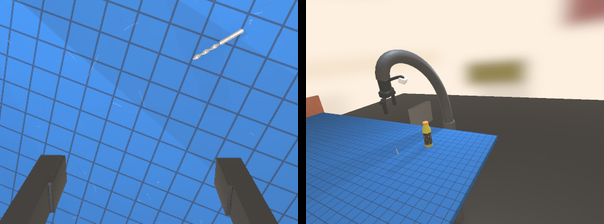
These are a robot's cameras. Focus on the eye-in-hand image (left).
What's the distance to the point at (103, 58) from the camera position? Answer in a sentence. Answer: That's 398 millimetres.
Depth ordering question: the point at (123, 143) in front of the point at (228, 80) relative to the camera? Write 1 for yes and 0 for no. Answer: 0
Would you say the point at (111, 127) lies more than 240 millimetres from where the camera is? Write 1 for yes and 0 for no. Answer: 1
